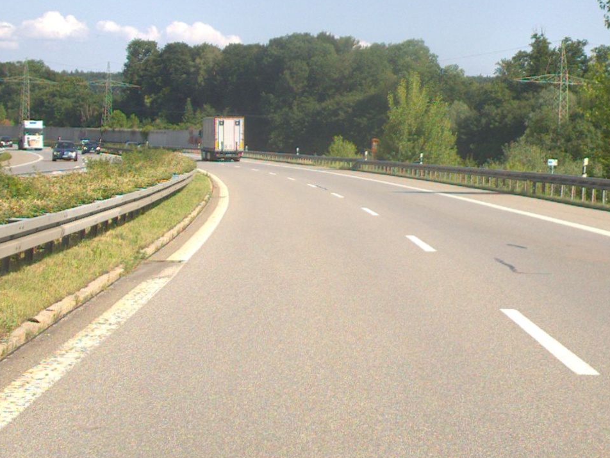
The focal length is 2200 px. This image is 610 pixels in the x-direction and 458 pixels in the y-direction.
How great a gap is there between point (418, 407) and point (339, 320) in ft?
19.9

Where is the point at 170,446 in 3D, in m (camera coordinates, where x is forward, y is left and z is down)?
(11.03, 0.68, 1.08)

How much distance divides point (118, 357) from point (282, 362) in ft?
4.06

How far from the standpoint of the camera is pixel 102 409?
12560 millimetres

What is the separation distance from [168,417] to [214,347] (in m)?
4.23

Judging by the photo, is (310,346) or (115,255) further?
(115,255)

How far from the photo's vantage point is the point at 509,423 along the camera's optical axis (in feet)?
39.4

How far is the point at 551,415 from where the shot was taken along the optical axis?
12333 mm

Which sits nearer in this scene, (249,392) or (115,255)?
(249,392)

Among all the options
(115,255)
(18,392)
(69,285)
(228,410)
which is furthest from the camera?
(115,255)

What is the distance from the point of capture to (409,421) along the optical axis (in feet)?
39.6

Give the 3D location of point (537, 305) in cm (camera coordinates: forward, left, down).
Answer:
(2057, -218, 71)

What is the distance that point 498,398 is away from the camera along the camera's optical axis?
1322 centimetres

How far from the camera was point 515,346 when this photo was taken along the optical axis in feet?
54.4

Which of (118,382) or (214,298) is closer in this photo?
(118,382)

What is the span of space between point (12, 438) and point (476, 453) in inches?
94.1

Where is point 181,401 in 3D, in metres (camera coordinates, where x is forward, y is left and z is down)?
(12.96, 0.73, 1.01)

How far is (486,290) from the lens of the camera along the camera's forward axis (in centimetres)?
2273

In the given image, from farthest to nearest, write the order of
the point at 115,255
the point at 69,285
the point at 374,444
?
the point at 115,255 > the point at 69,285 > the point at 374,444

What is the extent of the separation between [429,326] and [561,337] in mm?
1459

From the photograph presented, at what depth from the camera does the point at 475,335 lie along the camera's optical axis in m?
17.5

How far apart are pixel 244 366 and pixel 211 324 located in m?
3.44

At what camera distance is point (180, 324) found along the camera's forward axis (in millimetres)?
18393
